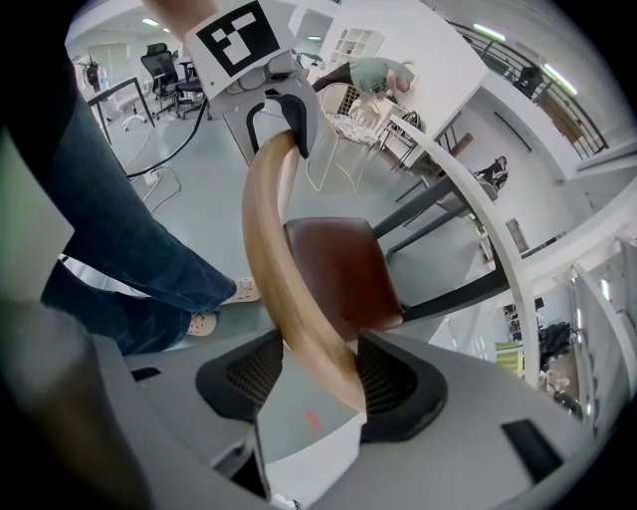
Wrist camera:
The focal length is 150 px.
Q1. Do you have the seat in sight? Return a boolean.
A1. True

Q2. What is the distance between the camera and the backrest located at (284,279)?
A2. 9.7cm

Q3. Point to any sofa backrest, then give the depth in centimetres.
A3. Can't see any sofa backrest

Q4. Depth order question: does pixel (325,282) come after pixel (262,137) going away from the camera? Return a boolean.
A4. False

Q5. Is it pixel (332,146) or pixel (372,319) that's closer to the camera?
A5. Pixel (372,319)

